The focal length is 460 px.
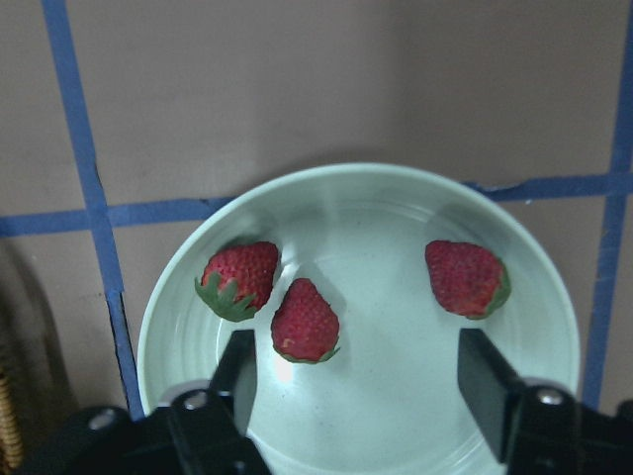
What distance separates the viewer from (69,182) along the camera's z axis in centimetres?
20.9

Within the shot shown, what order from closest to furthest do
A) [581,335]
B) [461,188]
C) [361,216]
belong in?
[461,188] < [361,216] < [581,335]

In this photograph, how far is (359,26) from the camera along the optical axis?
19.0cm

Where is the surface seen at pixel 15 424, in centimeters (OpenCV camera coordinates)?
(-14.3, 8.7, 21.3)

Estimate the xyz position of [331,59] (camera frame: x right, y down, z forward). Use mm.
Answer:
(3, -74, 194)

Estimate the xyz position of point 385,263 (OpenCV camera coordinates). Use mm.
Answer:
(28, 13, 214)

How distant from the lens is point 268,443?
0.786ft

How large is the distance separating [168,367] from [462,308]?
5.35 inches

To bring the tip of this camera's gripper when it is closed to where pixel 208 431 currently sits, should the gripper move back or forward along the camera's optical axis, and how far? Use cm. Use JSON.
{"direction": "back", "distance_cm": 6.8}

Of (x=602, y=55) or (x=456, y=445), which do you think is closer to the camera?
(x=602, y=55)

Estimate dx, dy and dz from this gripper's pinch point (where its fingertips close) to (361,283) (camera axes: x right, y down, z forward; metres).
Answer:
(0.006, -0.016, 0.058)

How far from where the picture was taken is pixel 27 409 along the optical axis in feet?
0.790

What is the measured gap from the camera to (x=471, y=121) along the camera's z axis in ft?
0.659

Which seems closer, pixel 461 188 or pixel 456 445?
pixel 461 188

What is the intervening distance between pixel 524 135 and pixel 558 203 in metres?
0.036

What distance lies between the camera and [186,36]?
0.192m

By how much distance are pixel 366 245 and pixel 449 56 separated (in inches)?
3.46

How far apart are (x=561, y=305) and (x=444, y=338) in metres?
0.054

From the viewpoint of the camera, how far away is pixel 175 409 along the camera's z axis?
0.102 meters

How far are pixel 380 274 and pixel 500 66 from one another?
104mm

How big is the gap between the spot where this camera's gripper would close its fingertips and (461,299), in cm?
5.7

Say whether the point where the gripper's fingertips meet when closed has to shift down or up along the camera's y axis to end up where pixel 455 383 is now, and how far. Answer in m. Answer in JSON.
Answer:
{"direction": "down", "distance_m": 0.035}

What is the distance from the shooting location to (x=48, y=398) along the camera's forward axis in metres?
0.240

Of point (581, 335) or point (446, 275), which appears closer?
point (446, 275)

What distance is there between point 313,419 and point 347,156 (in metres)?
0.133

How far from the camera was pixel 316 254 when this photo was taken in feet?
0.699

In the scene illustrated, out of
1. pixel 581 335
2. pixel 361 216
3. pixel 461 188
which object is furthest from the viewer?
pixel 581 335
